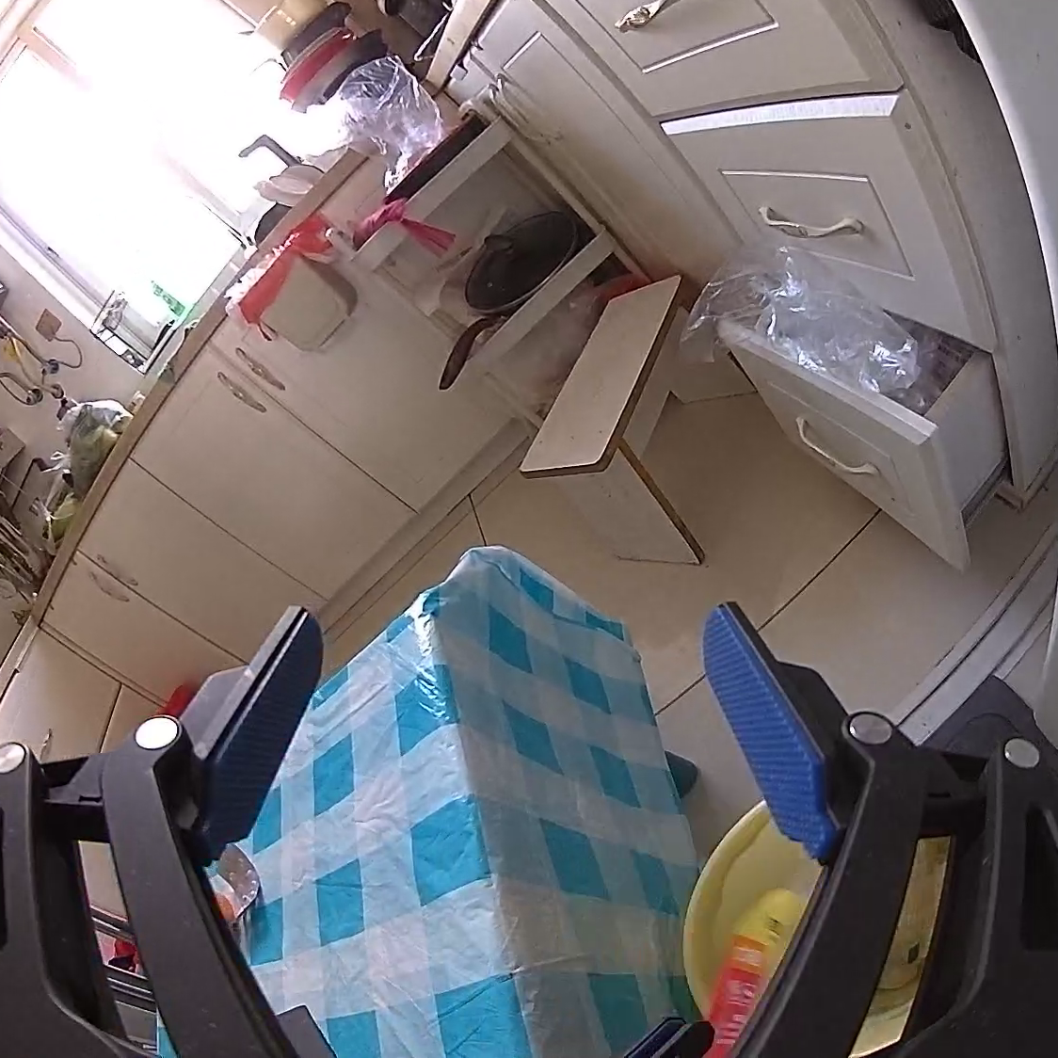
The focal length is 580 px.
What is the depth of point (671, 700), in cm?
71.3
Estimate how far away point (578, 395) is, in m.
0.846
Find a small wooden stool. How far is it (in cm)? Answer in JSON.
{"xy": [594, 435], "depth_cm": 75.2}
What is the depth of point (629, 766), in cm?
48.1
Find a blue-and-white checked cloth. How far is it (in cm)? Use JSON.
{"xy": [473, 852], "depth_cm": 25.7}
